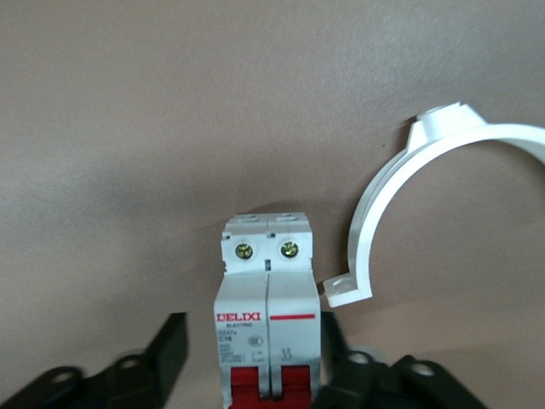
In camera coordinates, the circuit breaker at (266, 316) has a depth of 11.1 centimetres.
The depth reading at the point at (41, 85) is 15.4 centimetres.
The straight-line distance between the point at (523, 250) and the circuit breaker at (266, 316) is 14.6 centimetres.
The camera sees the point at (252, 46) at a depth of 15.0 centimetres.
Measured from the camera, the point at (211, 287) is 17.6 centimetres away.
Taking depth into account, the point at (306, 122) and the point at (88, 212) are 11.9 centimetres apart.
